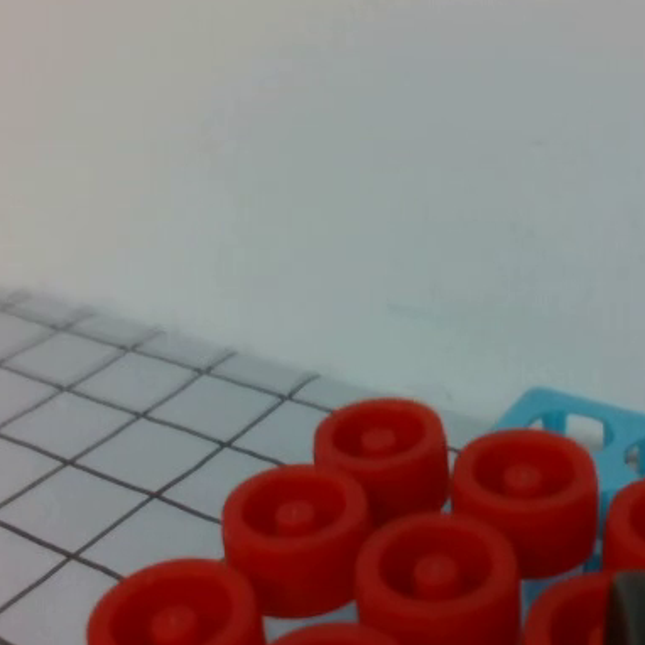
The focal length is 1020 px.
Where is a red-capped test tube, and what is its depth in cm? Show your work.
Location: (294, 520)
Edges: (231, 563), (369, 532)
Size in the image = √((369 − 231)² + (563 − 532)²) = 141 px
Physical size ≈ 2.6 cm
Distance from the camera = focal length × physical size ÷ size in the image = 1020 × 2.6 ÷ 141 = 18.8 cm
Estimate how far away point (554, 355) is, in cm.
35.3
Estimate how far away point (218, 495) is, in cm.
37.5
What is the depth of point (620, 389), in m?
0.346
